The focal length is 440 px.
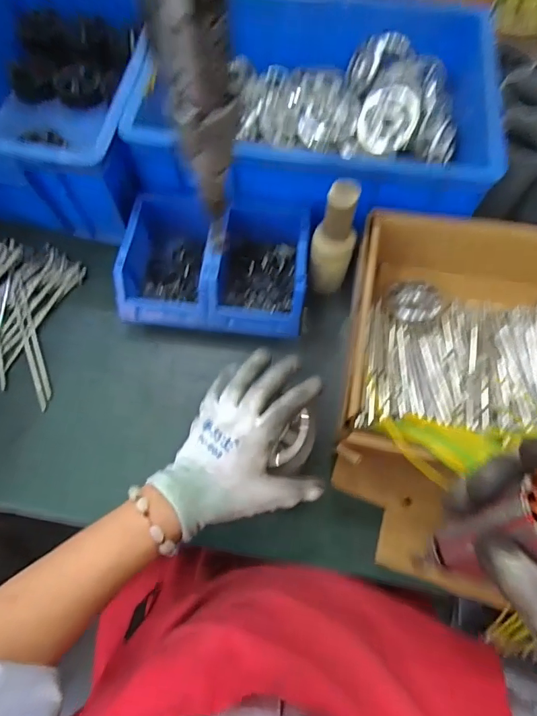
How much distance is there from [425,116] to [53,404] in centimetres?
57.6

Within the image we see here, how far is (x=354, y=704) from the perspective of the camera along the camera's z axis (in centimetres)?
22.1

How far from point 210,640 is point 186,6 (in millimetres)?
324

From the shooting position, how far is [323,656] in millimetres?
245

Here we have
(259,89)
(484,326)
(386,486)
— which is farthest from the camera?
(259,89)

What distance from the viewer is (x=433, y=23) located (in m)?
0.684

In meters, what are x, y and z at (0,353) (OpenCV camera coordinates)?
(-0.314, -0.005, 0.512)

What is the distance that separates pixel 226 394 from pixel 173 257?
256 millimetres

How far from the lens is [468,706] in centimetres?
24.0

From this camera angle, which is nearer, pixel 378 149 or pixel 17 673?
pixel 17 673

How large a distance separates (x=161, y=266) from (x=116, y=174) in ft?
0.394

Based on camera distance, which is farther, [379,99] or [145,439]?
[379,99]

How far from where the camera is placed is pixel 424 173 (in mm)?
469

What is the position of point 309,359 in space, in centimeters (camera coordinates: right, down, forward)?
(5.0, 0.2, 52.7)

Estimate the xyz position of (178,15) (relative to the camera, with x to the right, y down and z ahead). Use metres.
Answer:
(-0.042, -0.159, 0.202)

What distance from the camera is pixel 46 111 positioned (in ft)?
2.370

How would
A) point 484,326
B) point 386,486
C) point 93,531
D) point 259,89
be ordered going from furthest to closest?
point 259,89
point 484,326
point 386,486
point 93,531

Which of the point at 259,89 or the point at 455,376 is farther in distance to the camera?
the point at 259,89

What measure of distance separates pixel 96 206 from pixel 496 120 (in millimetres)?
469

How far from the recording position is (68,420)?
49.1 centimetres

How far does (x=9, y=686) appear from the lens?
0.841ft

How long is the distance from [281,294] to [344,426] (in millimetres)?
216

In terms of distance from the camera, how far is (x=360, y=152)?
59.1 centimetres
